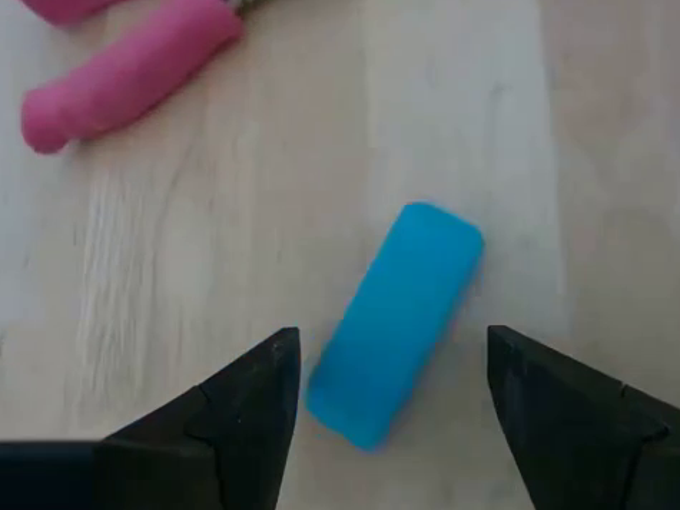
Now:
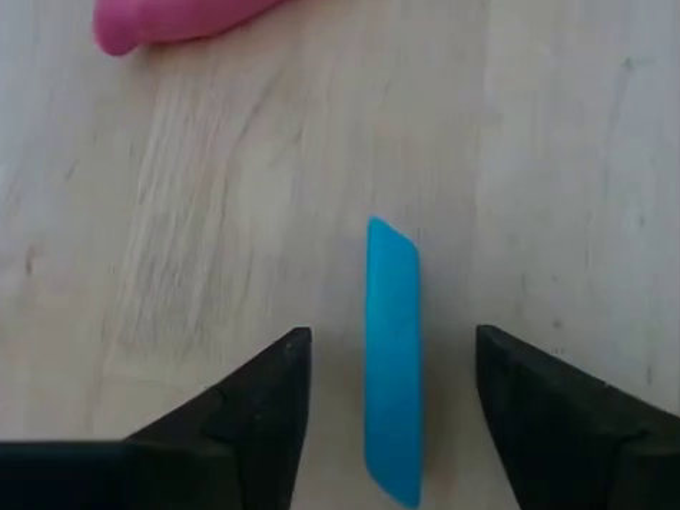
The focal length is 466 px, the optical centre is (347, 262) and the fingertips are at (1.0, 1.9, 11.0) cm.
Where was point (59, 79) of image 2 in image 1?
[7, 182]
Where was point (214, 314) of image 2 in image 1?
[155, 376]
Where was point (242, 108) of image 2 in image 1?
[162, 183]
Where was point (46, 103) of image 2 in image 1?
out of view
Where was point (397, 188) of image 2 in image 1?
[301, 234]
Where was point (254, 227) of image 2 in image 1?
[182, 291]
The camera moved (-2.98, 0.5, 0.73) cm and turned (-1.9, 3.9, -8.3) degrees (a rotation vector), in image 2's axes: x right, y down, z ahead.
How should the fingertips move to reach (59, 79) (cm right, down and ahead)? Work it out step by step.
In image 1: (7, 182)
Lens distortion: small
With the camera's turn undone = (7, 182) rotated by (1.9, -3.9, 8.3) degrees = (-30, 107)
Shift in x = -30 - 59 = -89 px
Pixels from centre = -30 - 347 = -377 px
Depth = (focal length * move right - pixels from centre * move ahead) / shift = (466 * (-2.98) - (-377) * 0.73) / (-89) = (-1388.68 - (-275.21)) / (-89) = -1113.47 / (-89) = 12.5 cm
Right of the camera = (x - centre x) * depth / focal length = (59 - 347) * 12.5 / 466 = -7.7 cm
Down from the camera = (y - centre y) * depth / focal length = (79 - 262) * 12.5 / 466 = -4.9 cm
From the fingertips = (right, down, depth) - fingertips = (-7.7, -4.9, 12.5) - (1.0, 1.9, 11.0) = (-8.7, -6.8, 1.5) cm
Between the fingers? no
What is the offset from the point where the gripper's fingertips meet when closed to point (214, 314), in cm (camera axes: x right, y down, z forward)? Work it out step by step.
In image 1: (155, 376)
Lens distortion: small
With the camera's turn undone = (155, 376) rotated by (1.9, -3.9, 8.3) degrees = (104, 331)
Shift in x = 104 - 214 = -110 px
Pixels from centre = 104 - 347 = -243 px
Depth = (focal length * move right - pixels from centre * move ahead) / shift = (466 * (-2.98) - (-243) * 0.73) / (-110) = (-1388.68 - (-177.39)) / (-110) = -1211.29 / (-110) = 11.0 cm
Right of the camera = (x - centre x) * depth / focal length = (214 - 347) * 11.0 / 466 = -3.1 cm
Down from the camera = (y - centre y) * depth / focal length = (314 - 262) * 11.0 / 466 = 1.2 cm
From the fingertips = (right, down, depth) - fingertips = (-3.1, 1.2, 11.0) - (1.0, 1.9, 11.0) = (-4.1, -0.7, 0.0) cm
Between the fingers? maybe
